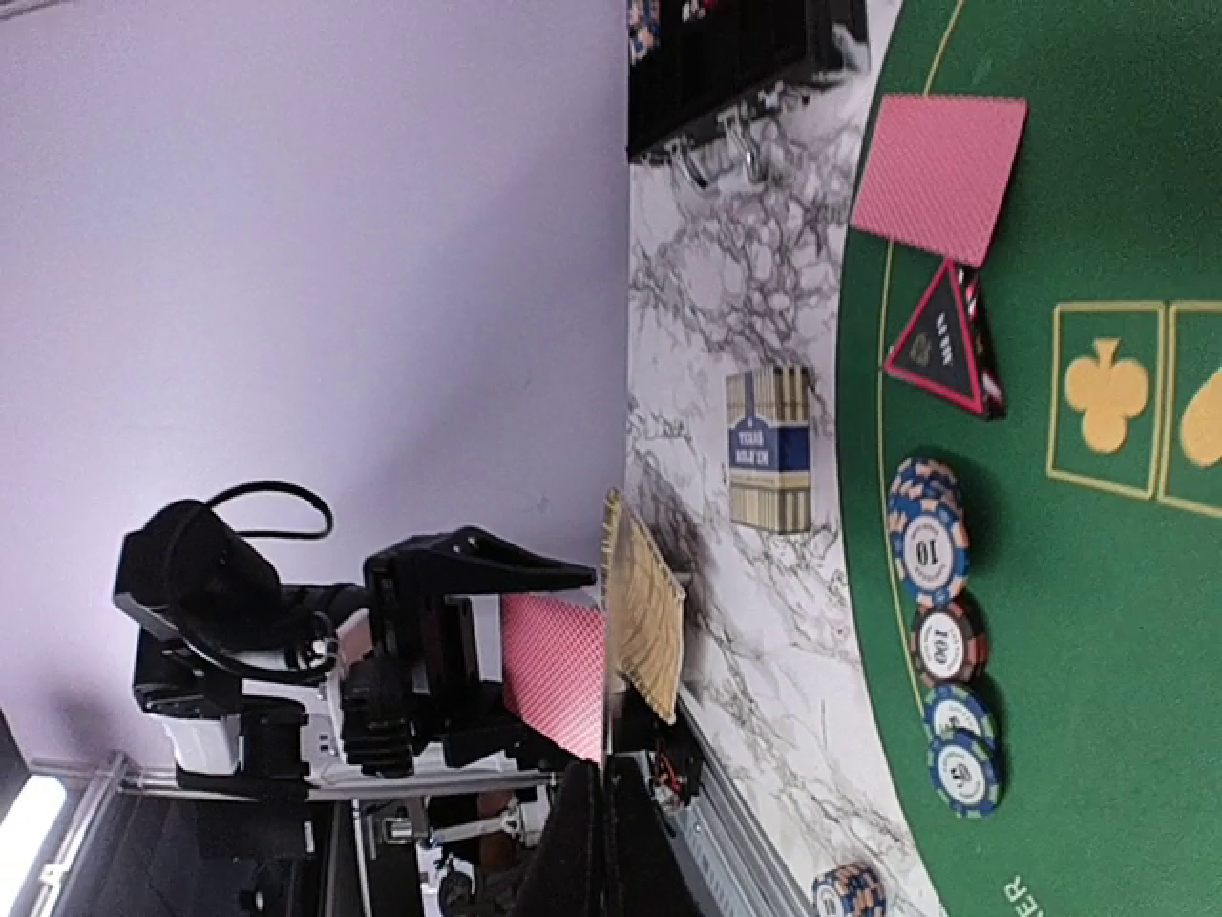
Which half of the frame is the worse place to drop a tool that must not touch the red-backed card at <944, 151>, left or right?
right
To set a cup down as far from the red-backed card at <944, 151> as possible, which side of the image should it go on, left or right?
left
